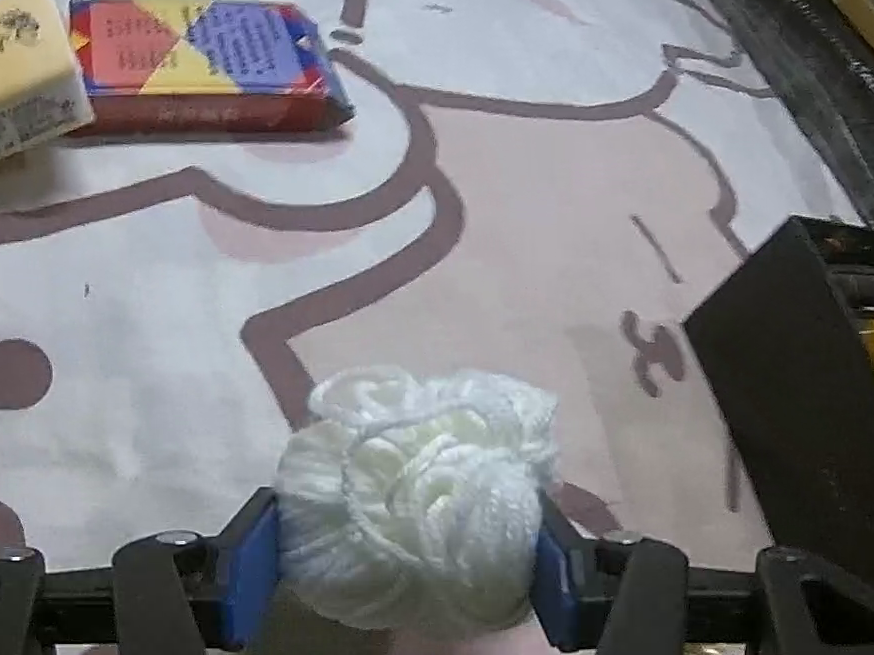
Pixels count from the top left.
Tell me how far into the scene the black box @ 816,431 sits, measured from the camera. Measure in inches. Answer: Somewhere near 8.9 inches.
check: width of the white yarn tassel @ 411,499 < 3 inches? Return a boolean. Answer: True
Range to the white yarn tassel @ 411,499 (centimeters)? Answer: Estimated at 12.8 centimeters.
